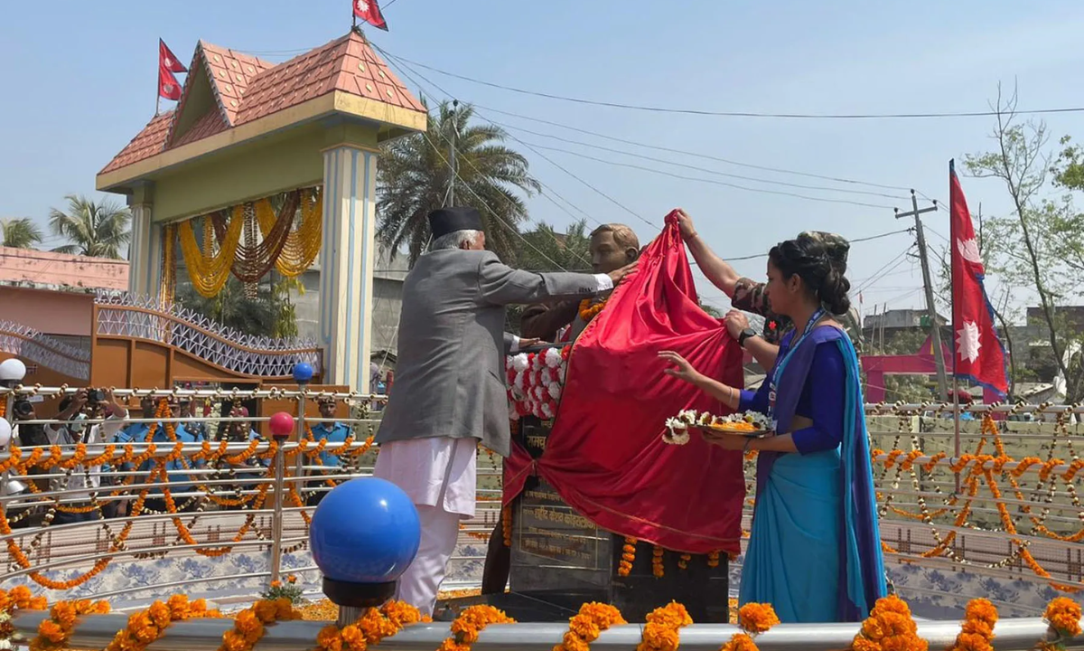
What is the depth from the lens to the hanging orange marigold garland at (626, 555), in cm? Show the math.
Edge pixels: (631, 538), (623, 576)
Actual size across the line of sight ≈ 15.4 cm
Apparent size = √((631 - 623)² + (576 - 538)²) = 39 px
Focal length ≈ 930 px
Depth = focal length · actual size / apparent size = 930 · 15.4 / 39 = 367.2 cm
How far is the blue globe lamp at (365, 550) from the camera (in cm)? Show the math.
Edge pixels: (363, 477), (363, 608)
Actual size across the line of sight ≈ 23.7 cm
Apparent size = 608 - 477 = 131 px
Depth = focal length · actual size / apparent size = 930 · 23.7 / 131 = 168.3 cm
